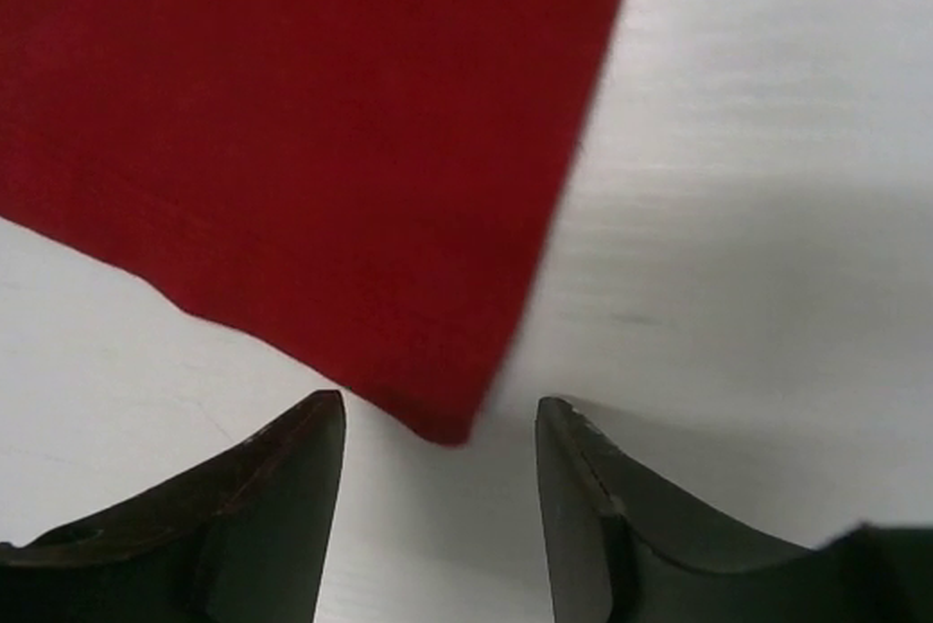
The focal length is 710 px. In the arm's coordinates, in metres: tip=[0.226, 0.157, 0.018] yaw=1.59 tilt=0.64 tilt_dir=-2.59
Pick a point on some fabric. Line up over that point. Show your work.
Fabric: at (293, 108)
Going straight down, the gripper lands at: (450, 403)
Gap right in the image: about -0.035 m
Gap up in the image: about 0.063 m
Image right, in the arm's axes = (cos(yaw), sin(yaw)) = (cos(1.59), sin(1.59)) = (-0.019, 1.000)
Image up, in the arm's axes = (-sin(yaw), cos(yaw)) = (-1.000, -0.019)
Move = gap right * image right + gap up * image up = -0.035 * (-0.019, 1.000) + 0.063 * (-1.000, -0.019) = (-0.062, -0.036) m
Target = tip + move = (0.226, 0.157) + (-0.062, -0.036) = (0.164, 0.121) m
Distance to move = sqrt((-0.062)^2 + (-0.036)^2) = 0.072 m
Lined up already (within 0.02 m)? 0.072 >= 0.02, so no
